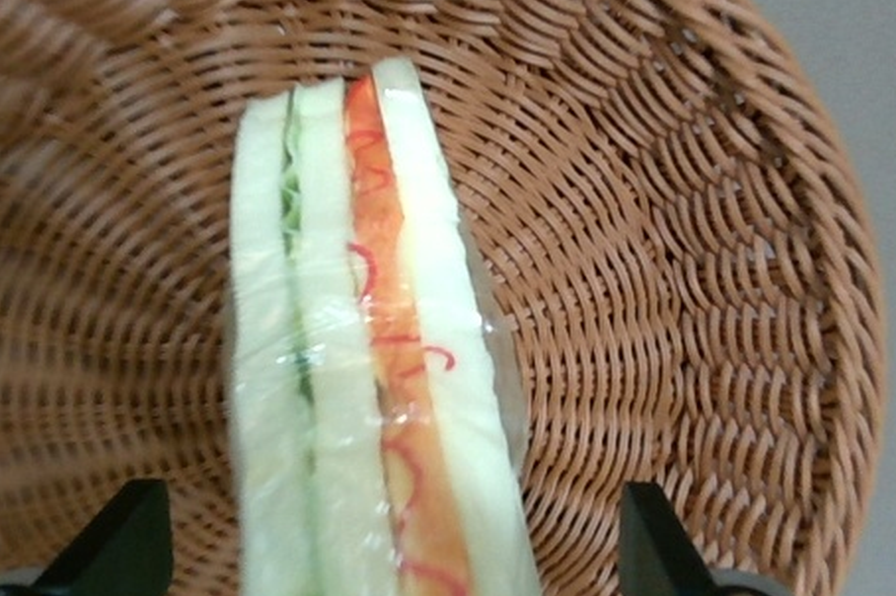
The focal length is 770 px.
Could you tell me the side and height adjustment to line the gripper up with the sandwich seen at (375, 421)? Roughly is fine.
Slide 0 inches to the left and 1 inch up.

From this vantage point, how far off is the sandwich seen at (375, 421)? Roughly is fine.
Roughly 5 inches.

